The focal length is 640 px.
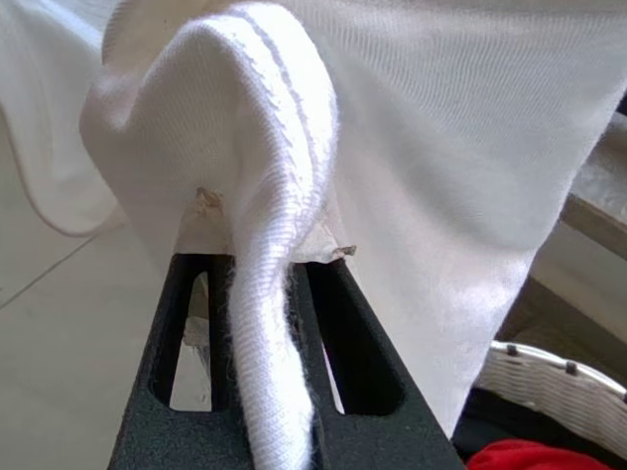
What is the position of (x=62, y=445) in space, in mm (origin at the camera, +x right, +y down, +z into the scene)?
(-373, 316, 909)

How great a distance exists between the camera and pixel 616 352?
79.6 centimetres

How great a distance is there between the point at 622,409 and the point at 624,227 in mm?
197

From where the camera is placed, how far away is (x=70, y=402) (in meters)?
0.948

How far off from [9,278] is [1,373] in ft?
0.642

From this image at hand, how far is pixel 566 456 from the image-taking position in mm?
493

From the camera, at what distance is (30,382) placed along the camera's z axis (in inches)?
38.64

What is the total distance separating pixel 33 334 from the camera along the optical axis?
103.3cm

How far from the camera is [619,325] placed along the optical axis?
0.763 m

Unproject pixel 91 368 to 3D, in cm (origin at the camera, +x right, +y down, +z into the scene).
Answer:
(-35.0, 21.2, 97.7)

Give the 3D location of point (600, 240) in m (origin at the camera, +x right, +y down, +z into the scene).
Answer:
(0.264, 0.005, 0.659)

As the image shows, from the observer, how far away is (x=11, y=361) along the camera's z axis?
101.2 cm

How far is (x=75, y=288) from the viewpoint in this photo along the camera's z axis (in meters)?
1.076

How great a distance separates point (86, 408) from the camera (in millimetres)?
939
